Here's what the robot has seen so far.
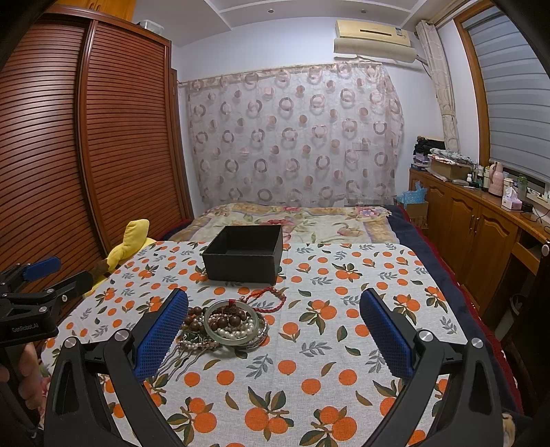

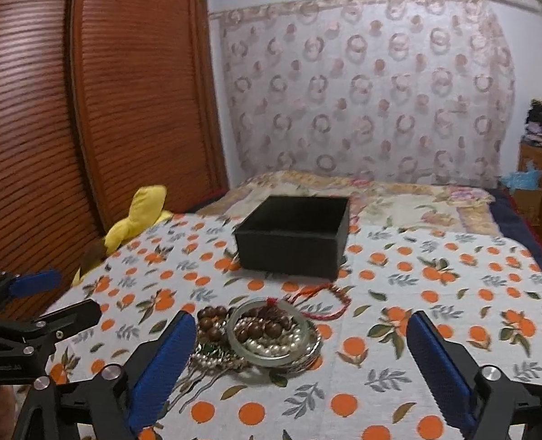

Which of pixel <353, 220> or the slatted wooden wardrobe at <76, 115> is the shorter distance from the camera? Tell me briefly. The slatted wooden wardrobe at <76, 115> is closer.
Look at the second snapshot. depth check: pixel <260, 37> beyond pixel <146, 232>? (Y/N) Y
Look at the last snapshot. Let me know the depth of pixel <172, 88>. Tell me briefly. Its depth is about 1.12 metres.
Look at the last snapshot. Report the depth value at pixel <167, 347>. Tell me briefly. Somewhere near 0.09 metres.
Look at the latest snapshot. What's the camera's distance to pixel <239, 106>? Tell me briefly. It's 2.27 metres away.
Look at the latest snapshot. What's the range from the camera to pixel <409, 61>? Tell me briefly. Estimated at 1.61 metres.
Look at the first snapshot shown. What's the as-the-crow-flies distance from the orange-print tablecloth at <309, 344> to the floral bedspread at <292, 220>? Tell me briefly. Around 1.14 metres.
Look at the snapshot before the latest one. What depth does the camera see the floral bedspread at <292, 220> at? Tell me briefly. Close to 1.36 metres.
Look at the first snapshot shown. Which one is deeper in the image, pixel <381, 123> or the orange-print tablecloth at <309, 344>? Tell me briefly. Pixel <381, 123>, by depth.
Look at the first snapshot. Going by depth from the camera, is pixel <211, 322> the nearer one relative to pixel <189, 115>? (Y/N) Y
